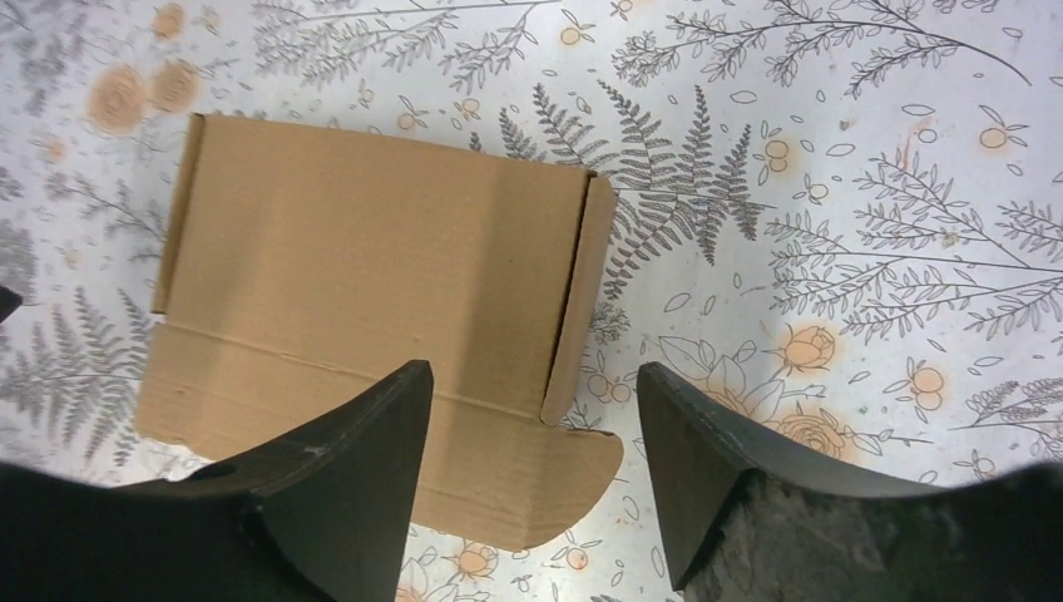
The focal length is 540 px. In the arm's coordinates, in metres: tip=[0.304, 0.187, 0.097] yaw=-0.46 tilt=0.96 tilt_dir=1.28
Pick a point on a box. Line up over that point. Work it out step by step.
Box: at (370, 251)
Going straight down, the gripper lands at: (565, 366)
Gap right in the picture ≈ -0.076 m
Gap up in the picture ≈ 0.045 m
Picture right, in the arm's axes = (cos(yaw), sin(yaw)) = (cos(-0.46), sin(-0.46)) = (0.896, -0.444)
Picture up, in the arm's axes = (-sin(yaw), cos(yaw)) = (0.444, 0.896)
Move = gap right · picture right + gap up · picture up = -0.076 · (0.896, -0.444) + 0.045 · (0.444, 0.896) = (-0.048, 0.074) m
New position = tip + move = (0.304, 0.187) + (-0.048, 0.074) = (0.256, 0.261) m
Length of the move = √((-0.048)² + 0.074²) = 0.088 m
Lined up before the move (within 0.02 m)? 0.088 ≥ 0.02, so no
